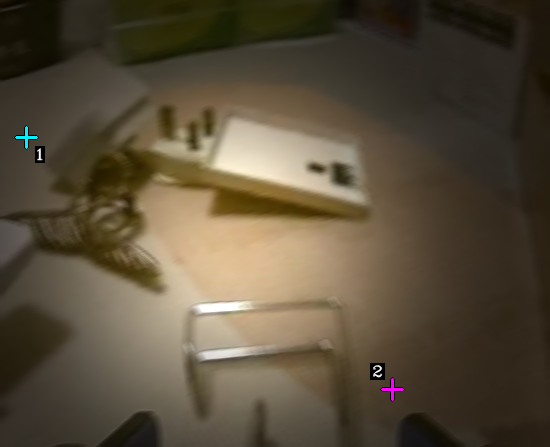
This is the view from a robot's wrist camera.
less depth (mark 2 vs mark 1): mark 2
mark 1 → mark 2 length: 34 cm
